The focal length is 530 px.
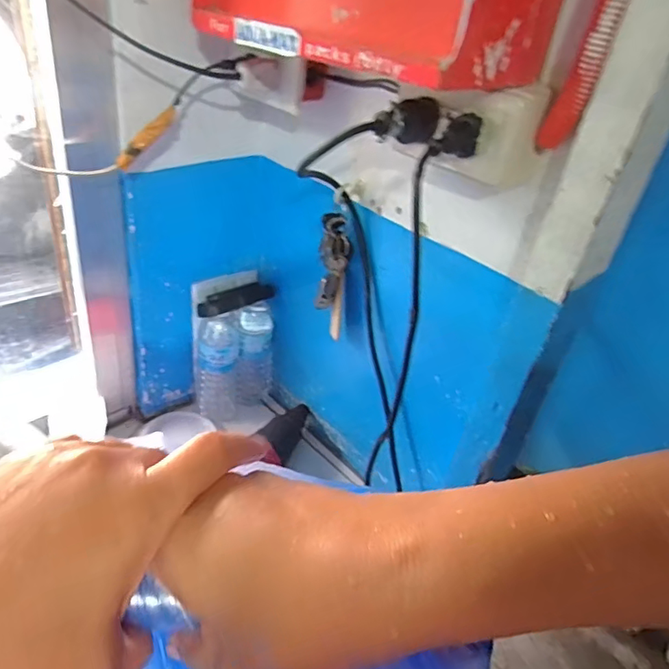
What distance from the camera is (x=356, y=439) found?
0.76 m

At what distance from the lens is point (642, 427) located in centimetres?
179.4

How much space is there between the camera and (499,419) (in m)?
0.53

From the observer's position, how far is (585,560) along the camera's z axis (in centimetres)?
17.1

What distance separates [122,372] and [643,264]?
1.53 m

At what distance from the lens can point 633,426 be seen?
1.81m

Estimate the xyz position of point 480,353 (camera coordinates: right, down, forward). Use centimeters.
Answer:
(14.4, 1.8, 53.6)

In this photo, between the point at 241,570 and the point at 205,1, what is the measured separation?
52.0 cm

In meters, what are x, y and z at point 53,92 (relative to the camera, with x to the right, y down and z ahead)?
(-0.276, -0.237, 0.494)

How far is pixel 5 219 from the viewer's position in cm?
53.9

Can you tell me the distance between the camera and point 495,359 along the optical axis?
51.9 cm

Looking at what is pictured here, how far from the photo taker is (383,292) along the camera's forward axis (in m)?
0.62

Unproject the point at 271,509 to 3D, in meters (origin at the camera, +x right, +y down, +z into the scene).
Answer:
(-0.023, 0.064, 0.195)

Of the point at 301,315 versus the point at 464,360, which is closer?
the point at 464,360

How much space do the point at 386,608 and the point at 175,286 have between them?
61.6cm

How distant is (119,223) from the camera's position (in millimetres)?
629

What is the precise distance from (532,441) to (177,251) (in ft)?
5.62

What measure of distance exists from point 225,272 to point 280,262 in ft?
0.26

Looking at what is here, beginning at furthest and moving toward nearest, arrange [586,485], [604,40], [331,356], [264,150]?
[331,356] → [264,150] → [604,40] → [586,485]

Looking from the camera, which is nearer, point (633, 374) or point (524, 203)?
point (524, 203)

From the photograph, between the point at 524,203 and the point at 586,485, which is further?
the point at 524,203

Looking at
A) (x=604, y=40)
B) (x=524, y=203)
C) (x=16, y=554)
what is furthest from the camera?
(x=524, y=203)

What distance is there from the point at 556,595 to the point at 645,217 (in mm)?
1645
